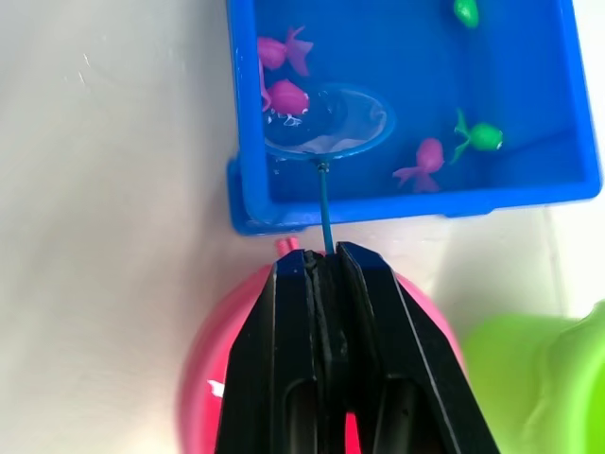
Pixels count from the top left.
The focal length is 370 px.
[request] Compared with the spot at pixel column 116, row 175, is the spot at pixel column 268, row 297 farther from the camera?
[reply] no
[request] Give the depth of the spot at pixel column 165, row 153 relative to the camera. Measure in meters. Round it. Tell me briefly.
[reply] 0.22 m from the camera.
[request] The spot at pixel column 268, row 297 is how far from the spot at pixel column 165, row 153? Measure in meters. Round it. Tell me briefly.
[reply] Close to 0.17 m.
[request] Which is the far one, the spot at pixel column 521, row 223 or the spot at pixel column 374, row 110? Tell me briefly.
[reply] That would be the spot at pixel column 521, row 223.
